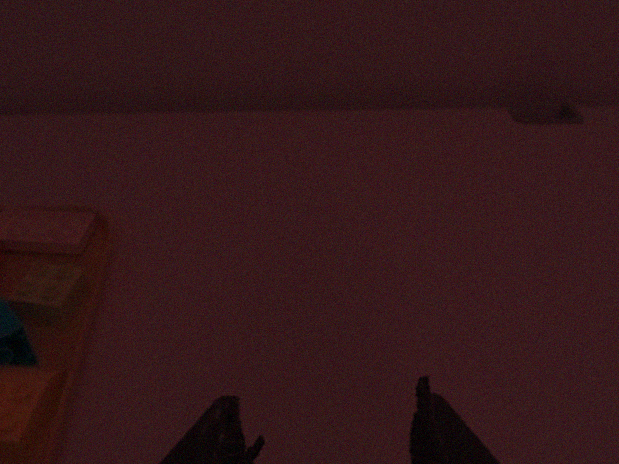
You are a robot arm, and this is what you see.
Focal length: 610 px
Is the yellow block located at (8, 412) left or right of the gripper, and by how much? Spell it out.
left: one hundred forty-nine millimetres
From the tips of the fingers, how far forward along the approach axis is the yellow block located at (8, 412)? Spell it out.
one hundred forty-three millimetres
